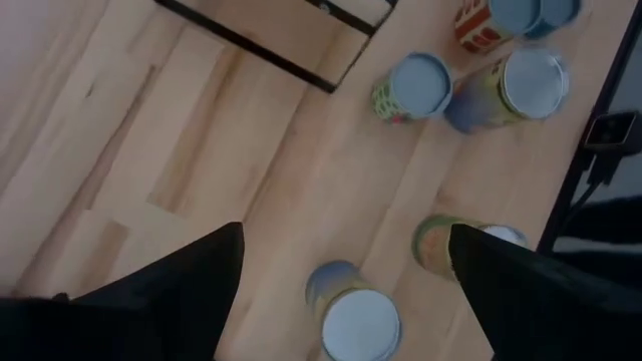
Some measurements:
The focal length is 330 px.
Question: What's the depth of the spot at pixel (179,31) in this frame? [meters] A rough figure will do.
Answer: 0.32 m

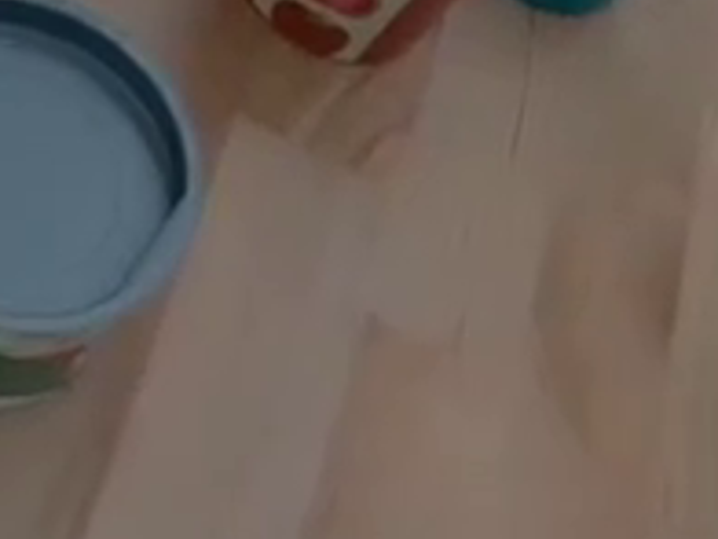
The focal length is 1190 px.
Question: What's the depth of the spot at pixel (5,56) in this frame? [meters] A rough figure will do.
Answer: 0.22 m

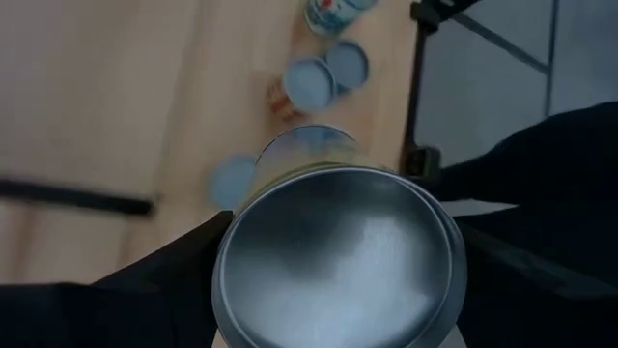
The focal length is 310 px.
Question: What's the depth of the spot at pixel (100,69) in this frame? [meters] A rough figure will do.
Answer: 0.31 m

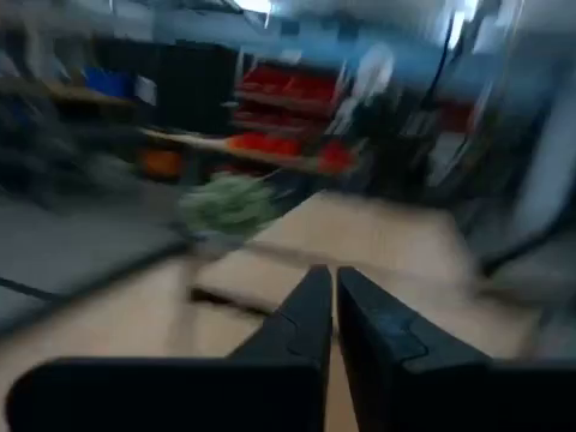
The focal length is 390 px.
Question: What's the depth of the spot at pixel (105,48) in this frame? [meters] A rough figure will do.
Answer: 3.20 m

